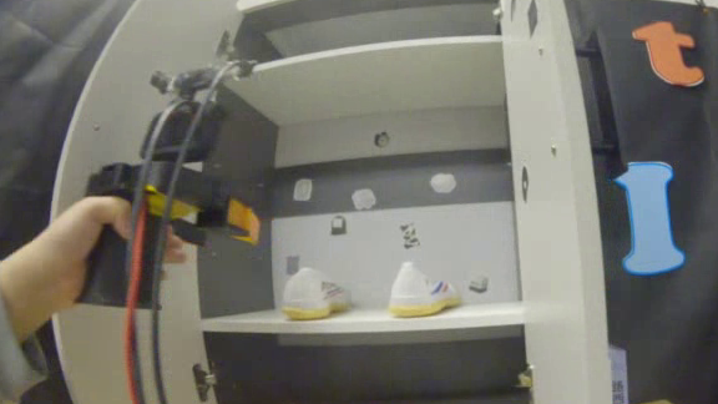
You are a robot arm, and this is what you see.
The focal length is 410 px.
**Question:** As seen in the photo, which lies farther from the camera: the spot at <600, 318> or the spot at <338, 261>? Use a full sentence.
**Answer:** Between the spot at <600, 318> and the spot at <338, 261>, the greater distance from the camera belongs to the spot at <338, 261>.

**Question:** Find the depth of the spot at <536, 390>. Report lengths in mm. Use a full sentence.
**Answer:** The z-distance from the camera to the spot at <536, 390> is 352 millimetres.

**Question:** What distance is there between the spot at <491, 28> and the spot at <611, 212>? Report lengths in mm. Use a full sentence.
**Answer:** The spot at <491, 28> and the spot at <611, 212> are 558 millimetres apart.

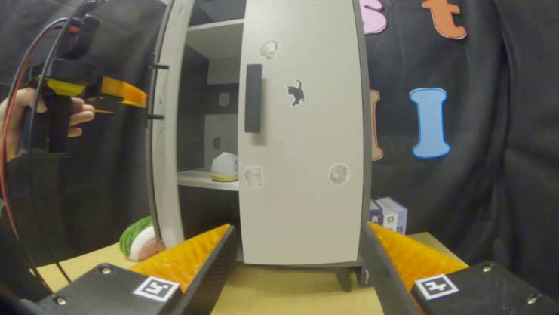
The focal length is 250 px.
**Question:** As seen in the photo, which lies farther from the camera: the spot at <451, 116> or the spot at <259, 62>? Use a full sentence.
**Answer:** Between the spot at <451, 116> and the spot at <259, 62>, the greater distance from the camera belongs to the spot at <451, 116>.

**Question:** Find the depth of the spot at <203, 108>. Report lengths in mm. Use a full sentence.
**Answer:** The z-distance from the camera to the spot at <203, 108> is 825 millimetres.

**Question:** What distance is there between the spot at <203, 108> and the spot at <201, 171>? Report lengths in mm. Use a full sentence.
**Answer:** The spot at <203, 108> and the spot at <201, 171> are 259 millimetres apart.

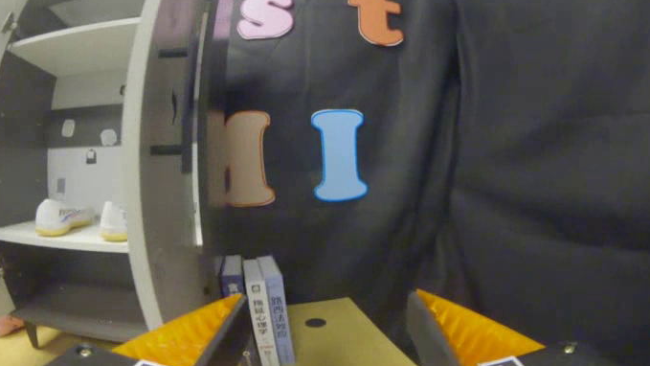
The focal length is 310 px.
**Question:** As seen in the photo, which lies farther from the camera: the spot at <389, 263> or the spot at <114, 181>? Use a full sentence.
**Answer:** Between the spot at <389, 263> and the spot at <114, 181>, the greater distance from the camera belongs to the spot at <389, 263>.

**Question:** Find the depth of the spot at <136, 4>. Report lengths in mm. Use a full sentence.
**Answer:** The z-distance from the camera to the spot at <136, 4> is 537 millimetres.

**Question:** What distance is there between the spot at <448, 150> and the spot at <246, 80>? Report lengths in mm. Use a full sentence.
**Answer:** The spot at <448, 150> and the spot at <246, 80> are 725 millimetres apart.

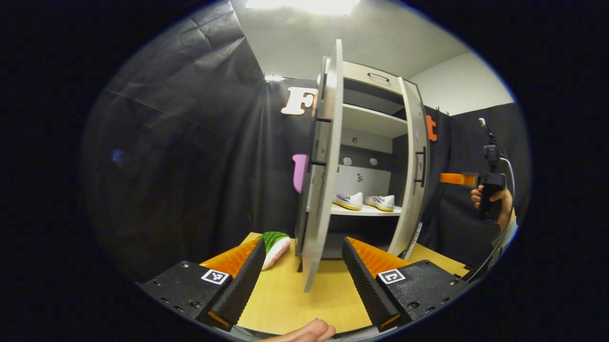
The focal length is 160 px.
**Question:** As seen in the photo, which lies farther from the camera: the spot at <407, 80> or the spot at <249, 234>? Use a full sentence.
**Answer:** Between the spot at <407, 80> and the spot at <249, 234>, the greater distance from the camera belongs to the spot at <249, 234>.

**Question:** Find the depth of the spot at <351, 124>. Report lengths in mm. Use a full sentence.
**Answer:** The z-distance from the camera to the spot at <351, 124> is 718 millimetres.

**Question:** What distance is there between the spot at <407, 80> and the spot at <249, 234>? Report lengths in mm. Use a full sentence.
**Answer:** The spot at <407, 80> and the spot at <249, 234> are 1358 millimetres apart.

